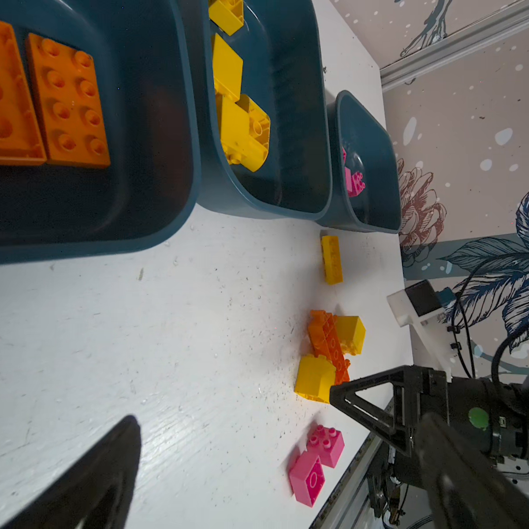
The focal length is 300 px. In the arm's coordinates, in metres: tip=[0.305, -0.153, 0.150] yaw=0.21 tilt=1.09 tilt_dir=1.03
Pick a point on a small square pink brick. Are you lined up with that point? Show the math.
Small square pink brick: pixel (325, 443)
Spot straight below the gripper: (88, 386)
Gap right in the picture ≈ 0.248 m
Gap up in the picture ≈ -0.085 m
Picture right, in the arm's axes = (cos(yaw), sin(yaw)) = (cos(0.21), sin(0.21)) = (0.978, 0.208)
Picture up, in the arm's axes = (-sin(yaw), cos(yaw)) = (-0.208, 0.978)
Move = gap right * picture right + gap up * picture up = 0.248 * (0.978, 0.208) + (-0.085) * (-0.208, 0.978) = (0.260, -0.032) m
Target = tip + move = (0.305, -0.153) + (0.260, -0.032) = (0.565, -0.185) m
Distance to move = sqrt(0.260^2 + (-0.032)^2) = 0.262 m
Lined up (within 0.02 m)? 0.262 >= 0.02, so no
